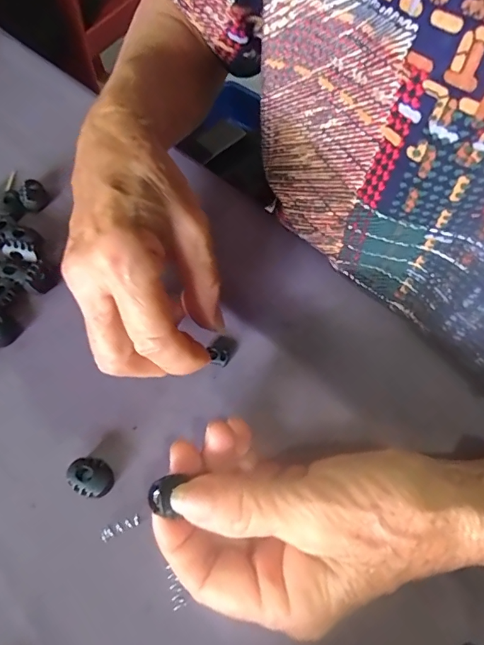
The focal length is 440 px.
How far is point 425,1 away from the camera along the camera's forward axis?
155 millimetres

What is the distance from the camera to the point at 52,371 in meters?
0.256

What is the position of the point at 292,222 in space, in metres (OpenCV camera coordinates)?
(0.031, -0.062, 0.269)

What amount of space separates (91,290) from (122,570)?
132 millimetres

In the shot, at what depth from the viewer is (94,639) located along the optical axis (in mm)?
193

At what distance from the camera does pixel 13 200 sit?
0.980 feet

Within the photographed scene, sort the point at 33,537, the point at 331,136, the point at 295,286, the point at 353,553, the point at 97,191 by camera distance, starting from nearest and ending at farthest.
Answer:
the point at 353,553 → the point at 97,191 → the point at 33,537 → the point at 331,136 → the point at 295,286

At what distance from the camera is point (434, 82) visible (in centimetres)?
16.4

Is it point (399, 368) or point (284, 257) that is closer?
point (399, 368)

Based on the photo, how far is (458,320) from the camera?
22.5 centimetres

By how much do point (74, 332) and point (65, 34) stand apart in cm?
58.6

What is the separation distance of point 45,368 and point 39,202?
0.405 feet

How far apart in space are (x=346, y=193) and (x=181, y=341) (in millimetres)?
116

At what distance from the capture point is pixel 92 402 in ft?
0.806

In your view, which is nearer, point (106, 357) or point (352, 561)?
point (352, 561)

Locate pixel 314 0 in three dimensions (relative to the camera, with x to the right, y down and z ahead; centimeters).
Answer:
(3.4, -15.2, 20.6)

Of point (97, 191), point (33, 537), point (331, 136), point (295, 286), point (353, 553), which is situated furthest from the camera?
point (295, 286)

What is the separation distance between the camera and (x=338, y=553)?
0.518ft

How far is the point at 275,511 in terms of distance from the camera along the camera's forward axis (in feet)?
0.530

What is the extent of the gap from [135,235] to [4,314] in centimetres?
13.0

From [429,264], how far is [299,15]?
0.462 ft

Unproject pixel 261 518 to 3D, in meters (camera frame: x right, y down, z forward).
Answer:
(0.007, 0.073, 0.162)

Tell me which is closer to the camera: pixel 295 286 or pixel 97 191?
pixel 97 191
